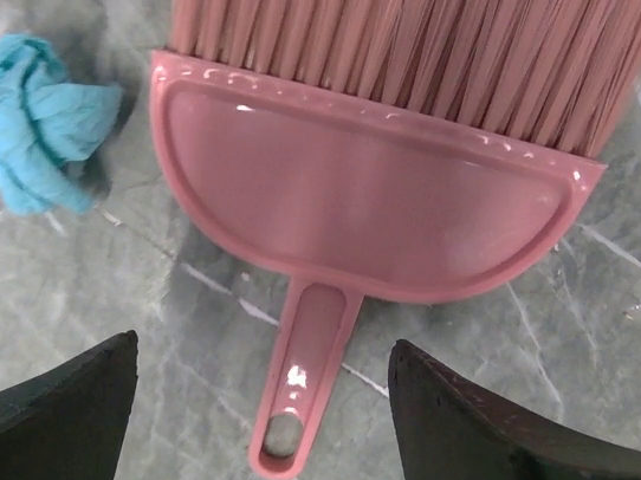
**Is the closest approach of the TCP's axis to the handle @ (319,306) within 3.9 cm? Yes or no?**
yes

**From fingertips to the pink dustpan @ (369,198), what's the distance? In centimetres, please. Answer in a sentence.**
Distance is 5.2 cm.

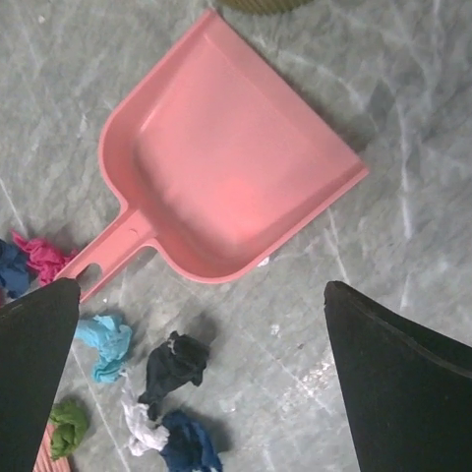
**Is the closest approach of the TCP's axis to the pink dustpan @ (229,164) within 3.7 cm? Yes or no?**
no

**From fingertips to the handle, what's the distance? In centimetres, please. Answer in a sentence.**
Distance is 15.4 cm.

